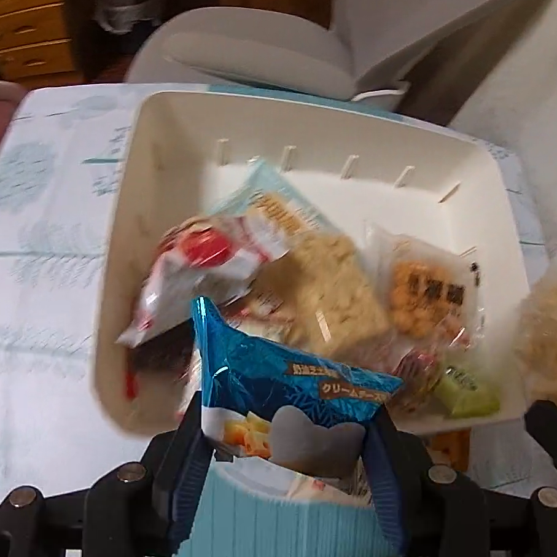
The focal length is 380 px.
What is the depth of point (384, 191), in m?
0.359
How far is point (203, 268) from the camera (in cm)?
21.0
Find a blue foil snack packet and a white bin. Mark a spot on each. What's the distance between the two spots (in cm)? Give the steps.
Blue foil snack packet: at (299, 410), depth ≈ 9.8 cm
White bin: at (428, 185), depth ≈ 35.8 cm
Difference across the image ≈ 21.3 cm
Depth difference = 35.8 - 9.8 = 26.0 cm
Total distance = √(difference across the image² + depth difference²) = √(21.3² + 26.0²) = 33.6 cm
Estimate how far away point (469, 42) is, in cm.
44.3
